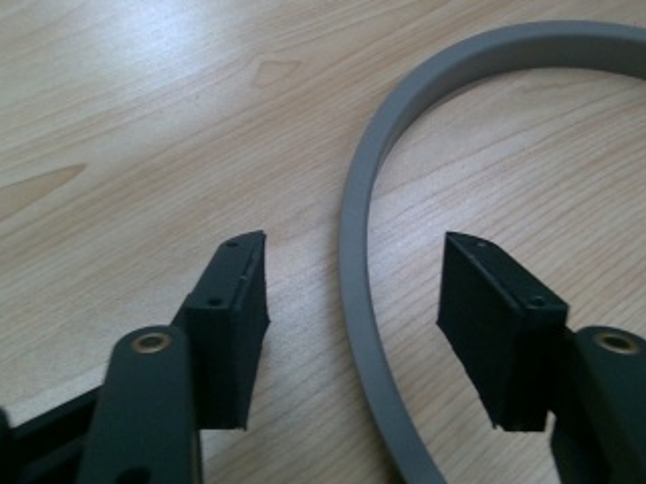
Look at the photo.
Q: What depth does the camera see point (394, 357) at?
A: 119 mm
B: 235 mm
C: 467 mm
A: A: 119 mm
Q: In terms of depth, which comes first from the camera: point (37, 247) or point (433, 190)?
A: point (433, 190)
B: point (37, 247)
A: B: point (37, 247)
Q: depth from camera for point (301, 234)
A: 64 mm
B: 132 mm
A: B: 132 mm
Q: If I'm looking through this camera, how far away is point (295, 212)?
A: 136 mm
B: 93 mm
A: A: 136 mm
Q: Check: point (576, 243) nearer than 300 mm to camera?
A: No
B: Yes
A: B: Yes
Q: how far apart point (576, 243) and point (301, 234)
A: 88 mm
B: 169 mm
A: A: 88 mm
